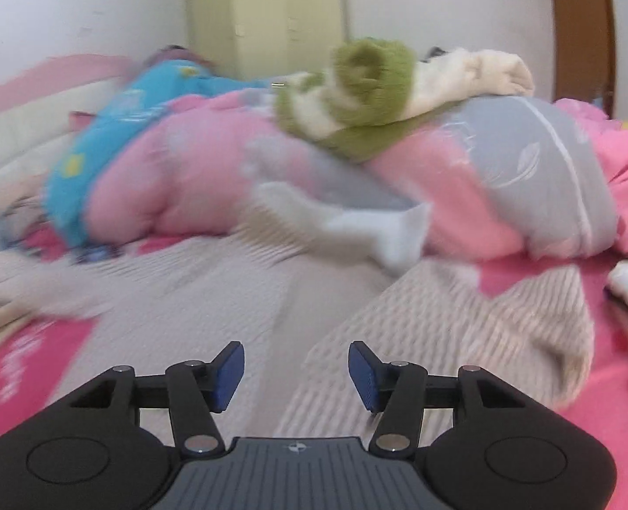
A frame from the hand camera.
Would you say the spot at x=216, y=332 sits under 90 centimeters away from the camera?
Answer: yes
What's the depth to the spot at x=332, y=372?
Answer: Its depth is about 33.6 centimeters.
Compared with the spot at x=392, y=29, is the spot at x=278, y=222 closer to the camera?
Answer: yes
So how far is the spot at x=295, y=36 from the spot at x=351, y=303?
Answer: Somewhere around 190.2 centimeters.
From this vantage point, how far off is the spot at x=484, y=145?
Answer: That's 40.7 centimeters.
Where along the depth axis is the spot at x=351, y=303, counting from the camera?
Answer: Close to 42.7 centimeters.
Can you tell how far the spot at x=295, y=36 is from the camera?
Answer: Approximately 169.8 centimeters.
